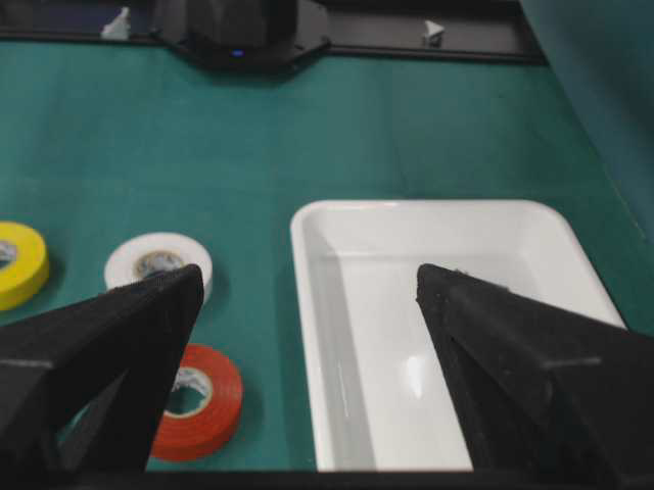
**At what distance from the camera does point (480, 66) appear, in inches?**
approx. 31.0 inches

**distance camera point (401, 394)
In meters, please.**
approx. 0.439 meters

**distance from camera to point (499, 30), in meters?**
approx. 0.861 meters

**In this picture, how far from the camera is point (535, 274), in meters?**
approx. 0.535 meters

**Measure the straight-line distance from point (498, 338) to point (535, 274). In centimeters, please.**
approx. 45.6 centimeters

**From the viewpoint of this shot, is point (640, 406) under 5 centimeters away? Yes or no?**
no

